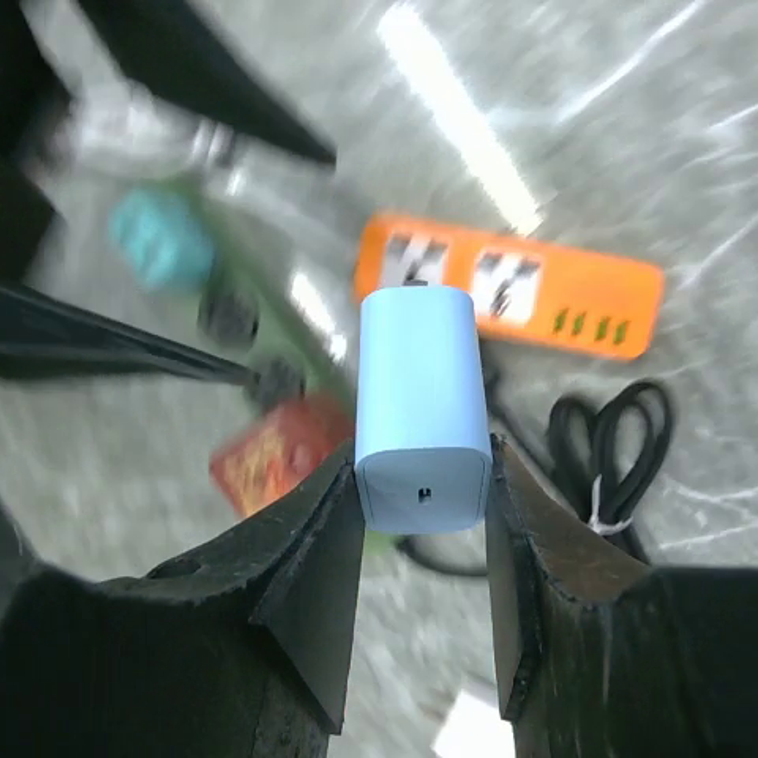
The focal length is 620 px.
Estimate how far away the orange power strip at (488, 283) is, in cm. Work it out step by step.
Actual size: about 15.8 cm
Edge pixels: (359, 259), (655, 315)
Size in the image = sqrt((655 - 359)^2 + (315 - 259)^2) = 301 px
Depth = focal length * actual size / size in the image = 620 * 15.8 / 301 = 32.5 cm
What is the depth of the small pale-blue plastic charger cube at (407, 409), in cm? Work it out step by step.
Actual size: about 2.6 cm
Edge pixels: (357, 409), (485, 409)
Size in the image = 485 - 357 = 128 px
Depth = focal length * actual size / size in the image = 620 * 2.6 / 128 = 12.6 cm
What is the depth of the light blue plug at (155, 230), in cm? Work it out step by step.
Actual size: about 5.8 cm
Edge pixels: (131, 193), (194, 290)
Size in the image = sqrt((194 - 131)^2 + (290 - 193)^2) = 116 px
Depth = focal length * actual size / size in the image = 620 * 5.8 / 116 = 31.0 cm
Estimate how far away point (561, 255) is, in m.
0.320
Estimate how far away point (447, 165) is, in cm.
35.3
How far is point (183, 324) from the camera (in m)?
0.387
